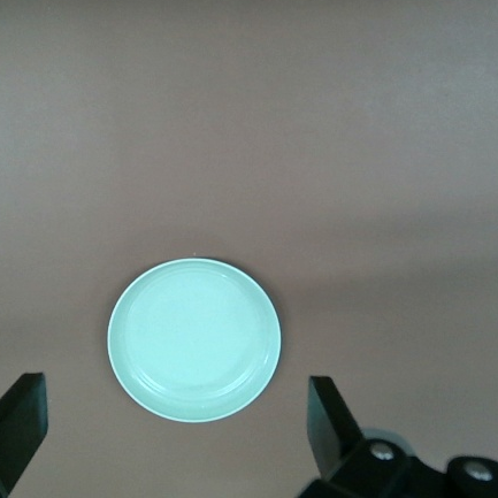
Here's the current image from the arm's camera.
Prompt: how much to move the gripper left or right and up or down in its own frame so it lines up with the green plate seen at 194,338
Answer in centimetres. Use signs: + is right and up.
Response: -0.5, -11.9

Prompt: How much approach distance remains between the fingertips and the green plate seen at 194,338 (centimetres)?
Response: 35.6

